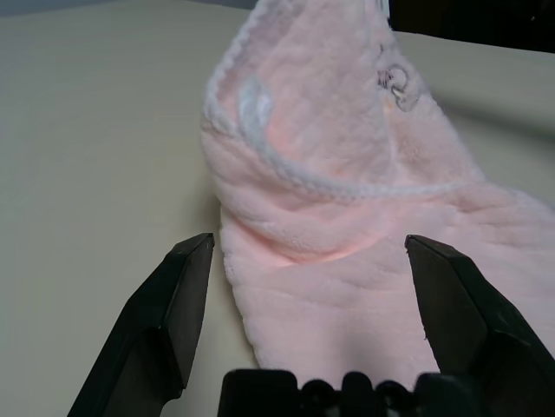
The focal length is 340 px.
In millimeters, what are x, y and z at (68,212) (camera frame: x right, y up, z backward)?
(-143, 0, -231)

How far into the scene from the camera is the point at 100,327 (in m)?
0.17

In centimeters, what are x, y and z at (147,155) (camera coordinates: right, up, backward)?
(-11.0, 4.8, -28.6)

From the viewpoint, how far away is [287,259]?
0.20 metres

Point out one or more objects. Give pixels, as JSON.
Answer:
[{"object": "towel", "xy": [346, 217]}]

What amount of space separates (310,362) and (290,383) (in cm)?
10.3

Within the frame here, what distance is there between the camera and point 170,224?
22.3 cm

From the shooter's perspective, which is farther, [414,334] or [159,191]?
[159,191]

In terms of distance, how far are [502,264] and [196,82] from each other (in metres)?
0.36

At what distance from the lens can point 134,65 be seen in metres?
0.45

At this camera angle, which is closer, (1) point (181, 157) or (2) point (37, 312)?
(2) point (37, 312)

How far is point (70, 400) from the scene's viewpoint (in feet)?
0.47

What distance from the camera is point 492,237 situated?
22.0cm

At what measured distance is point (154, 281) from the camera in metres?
0.09

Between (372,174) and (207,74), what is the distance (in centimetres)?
28.5

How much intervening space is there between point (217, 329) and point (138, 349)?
0.10 metres

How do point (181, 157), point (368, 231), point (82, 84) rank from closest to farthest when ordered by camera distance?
1. point (368, 231)
2. point (181, 157)
3. point (82, 84)

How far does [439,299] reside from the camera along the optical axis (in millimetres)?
96
